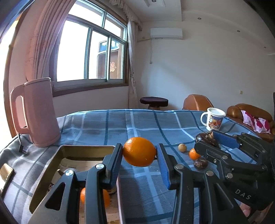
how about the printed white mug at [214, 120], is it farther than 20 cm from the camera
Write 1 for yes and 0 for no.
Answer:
1
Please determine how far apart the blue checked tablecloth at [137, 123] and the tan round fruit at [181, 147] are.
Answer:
20 cm
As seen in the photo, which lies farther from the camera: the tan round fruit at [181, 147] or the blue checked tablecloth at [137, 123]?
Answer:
the blue checked tablecloth
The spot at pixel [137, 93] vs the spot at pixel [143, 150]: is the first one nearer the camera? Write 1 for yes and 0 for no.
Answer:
0
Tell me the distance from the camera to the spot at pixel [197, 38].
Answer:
172 cm
